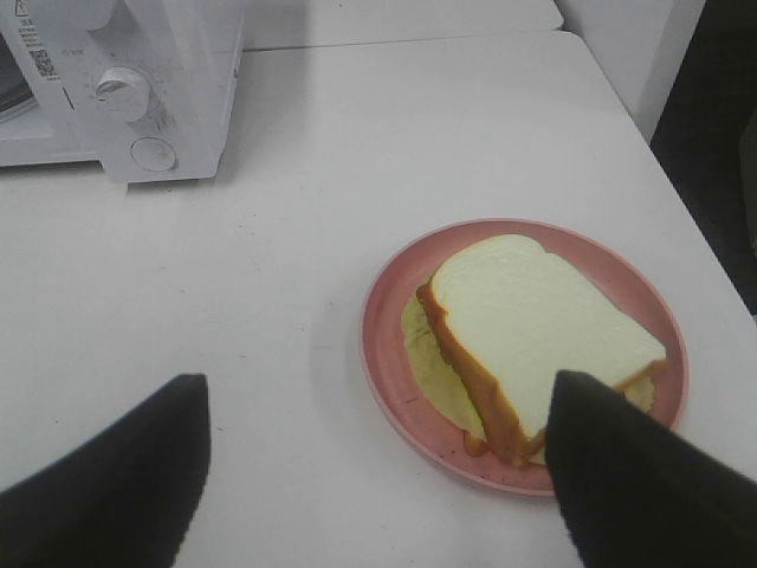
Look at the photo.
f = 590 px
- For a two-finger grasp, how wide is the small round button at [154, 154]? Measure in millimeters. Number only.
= 36
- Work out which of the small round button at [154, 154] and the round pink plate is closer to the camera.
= round pink plate
